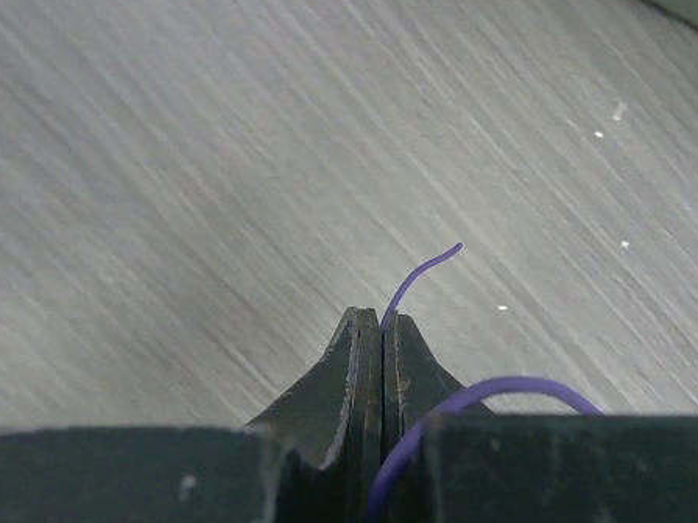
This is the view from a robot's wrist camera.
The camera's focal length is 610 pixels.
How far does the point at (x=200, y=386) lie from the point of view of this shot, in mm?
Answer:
Roughly 245 mm.
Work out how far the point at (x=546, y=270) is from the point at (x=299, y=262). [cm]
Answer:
Roughly 11.3 cm.
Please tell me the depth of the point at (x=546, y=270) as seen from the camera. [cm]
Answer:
Roughly 27.7 cm.
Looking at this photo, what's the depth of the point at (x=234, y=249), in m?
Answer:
Roughly 0.254 m.
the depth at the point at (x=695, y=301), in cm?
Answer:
Roughly 28.9 cm.
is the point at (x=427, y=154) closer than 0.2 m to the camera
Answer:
No.
